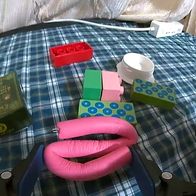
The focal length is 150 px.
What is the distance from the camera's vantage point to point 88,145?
0.373 ft

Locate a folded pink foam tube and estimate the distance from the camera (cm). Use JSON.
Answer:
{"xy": [93, 150], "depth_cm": 11.3}

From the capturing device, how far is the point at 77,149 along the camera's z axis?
0.362ft

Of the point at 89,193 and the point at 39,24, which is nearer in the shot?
the point at 89,193

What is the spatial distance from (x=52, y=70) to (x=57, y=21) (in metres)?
0.231

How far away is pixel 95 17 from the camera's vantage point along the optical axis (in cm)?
37.0

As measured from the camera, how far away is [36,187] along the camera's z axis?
0.100 m

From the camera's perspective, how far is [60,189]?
0.104m

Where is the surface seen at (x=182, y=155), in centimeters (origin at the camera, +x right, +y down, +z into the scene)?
(9.8, 6.3, 13.7)

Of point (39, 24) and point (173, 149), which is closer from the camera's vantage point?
point (173, 149)

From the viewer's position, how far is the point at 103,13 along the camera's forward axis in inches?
13.93

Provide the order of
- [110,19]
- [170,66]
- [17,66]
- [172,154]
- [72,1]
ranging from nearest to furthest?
[172,154] < [17,66] < [170,66] < [72,1] < [110,19]

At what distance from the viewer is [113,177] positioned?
0.115 m

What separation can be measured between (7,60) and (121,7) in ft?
1.022

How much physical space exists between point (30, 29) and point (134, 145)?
365mm

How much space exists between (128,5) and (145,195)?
1.495 ft

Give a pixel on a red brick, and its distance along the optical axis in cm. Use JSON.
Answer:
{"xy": [71, 56], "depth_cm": 21.5}

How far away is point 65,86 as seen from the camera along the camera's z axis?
0.189 meters

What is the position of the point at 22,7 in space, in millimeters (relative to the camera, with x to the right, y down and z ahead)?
(-184, -237, 286)

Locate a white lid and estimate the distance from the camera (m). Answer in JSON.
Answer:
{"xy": [135, 67], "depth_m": 0.207}
